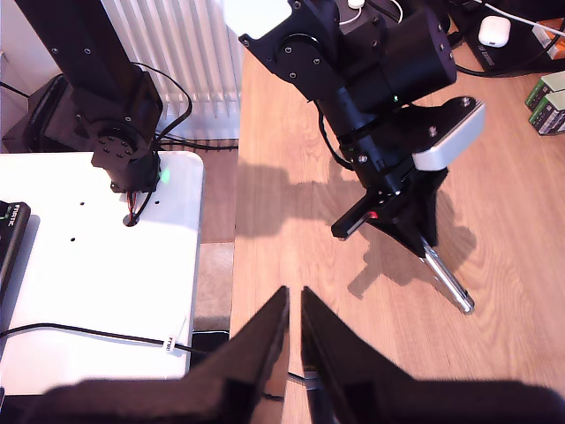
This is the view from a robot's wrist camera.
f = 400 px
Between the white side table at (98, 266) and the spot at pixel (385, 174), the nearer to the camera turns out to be the spot at pixel (385, 174).
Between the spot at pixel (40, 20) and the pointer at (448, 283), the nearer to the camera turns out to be the spot at pixel (40, 20).
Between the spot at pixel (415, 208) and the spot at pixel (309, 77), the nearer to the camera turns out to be the spot at pixel (309, 77).
